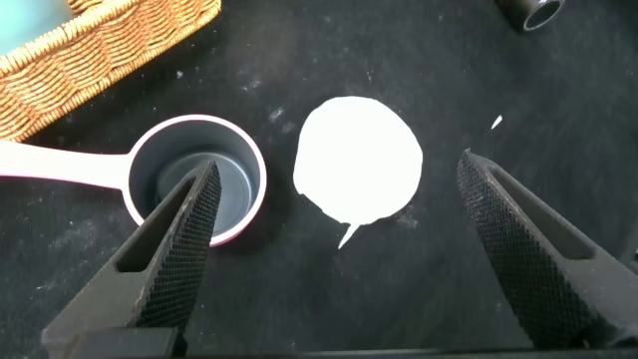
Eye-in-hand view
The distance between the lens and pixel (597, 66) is 15.9 inches.
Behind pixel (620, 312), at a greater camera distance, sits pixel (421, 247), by 8.5 inches.
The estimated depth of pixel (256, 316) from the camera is 9.2 inches.
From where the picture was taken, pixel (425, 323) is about 10.2 inches away.
